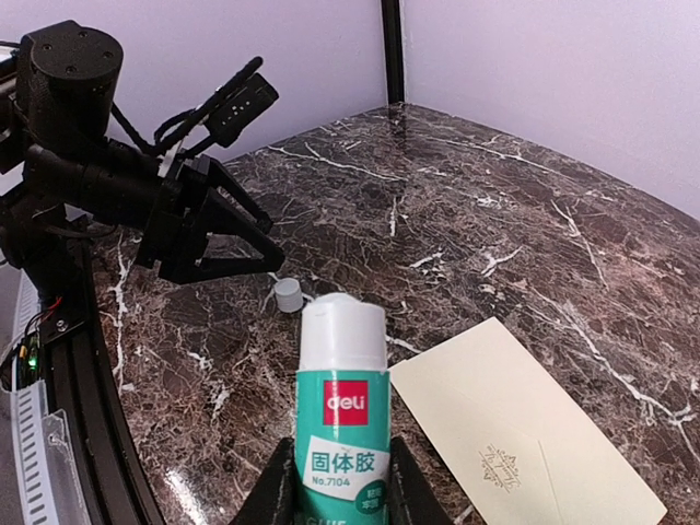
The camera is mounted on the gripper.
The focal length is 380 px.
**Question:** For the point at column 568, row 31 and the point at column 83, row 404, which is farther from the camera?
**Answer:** The point at column 568, row 31.

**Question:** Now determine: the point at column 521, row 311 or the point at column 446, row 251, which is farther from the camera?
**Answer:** The point at column 446, row 251.

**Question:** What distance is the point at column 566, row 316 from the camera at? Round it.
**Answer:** 29 cm.

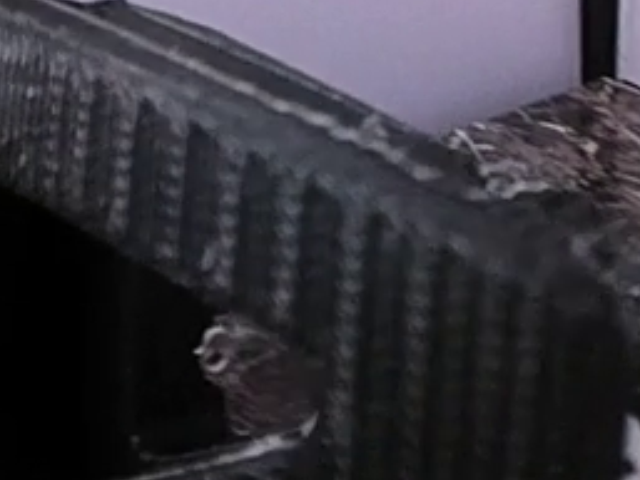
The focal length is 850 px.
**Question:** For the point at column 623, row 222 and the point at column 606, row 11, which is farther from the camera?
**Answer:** The point at column 606, row 11.

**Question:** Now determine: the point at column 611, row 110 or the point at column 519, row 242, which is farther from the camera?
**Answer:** The point at column 611, row 110.

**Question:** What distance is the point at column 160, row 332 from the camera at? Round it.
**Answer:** 10 cm.

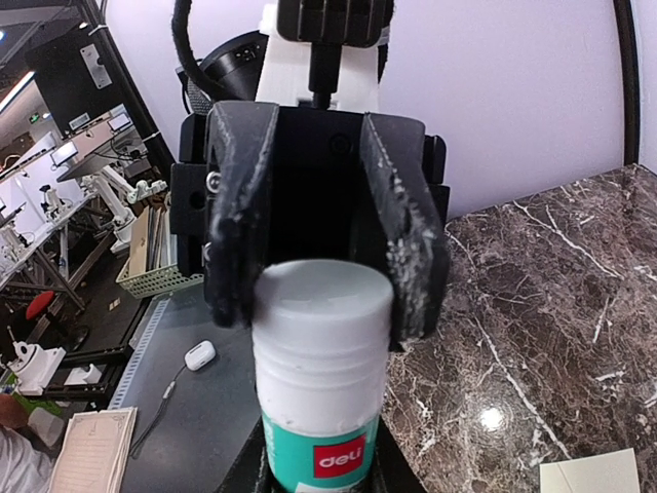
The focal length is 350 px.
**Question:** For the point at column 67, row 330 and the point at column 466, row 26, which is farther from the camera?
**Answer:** The point at column 67, row 330.

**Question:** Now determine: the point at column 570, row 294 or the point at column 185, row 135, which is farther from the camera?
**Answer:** The point at column 570, row 294.

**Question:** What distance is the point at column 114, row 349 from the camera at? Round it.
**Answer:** 68 cm.

